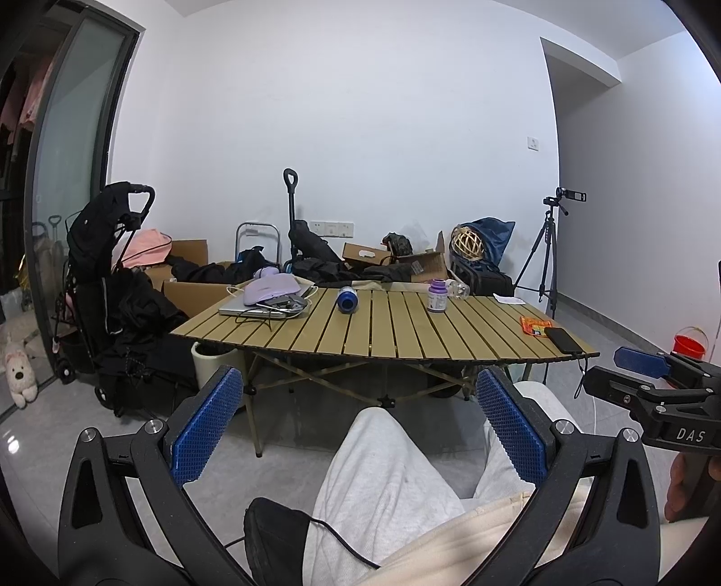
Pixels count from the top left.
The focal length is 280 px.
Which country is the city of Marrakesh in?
Marrakesh is in Morocco.
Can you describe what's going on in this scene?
A person in light grey trousers sits facing a slatted table in a white-walled room, with dark gripper jaws with blue pads in the foreground. A few items rest on the table, and boxes, bags and other belongings are piled behind it. A black stroller stands on the left near a sliding glass door.
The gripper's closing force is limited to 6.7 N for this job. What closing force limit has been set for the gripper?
6.7 N
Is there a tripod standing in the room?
Yes, on the right.
checking depth order, the cup at (x=347, y=300) or the slatted folding table at (x=397, y=334) nearer the camera? Tell me briefly.
It looks like the slatted folding table is nearer.
depth from camera for the upright purple bottle at (x=437, y=295)
Give it in millimeters. Roughly is fine. Tell me briefly.
Around 846 mm.
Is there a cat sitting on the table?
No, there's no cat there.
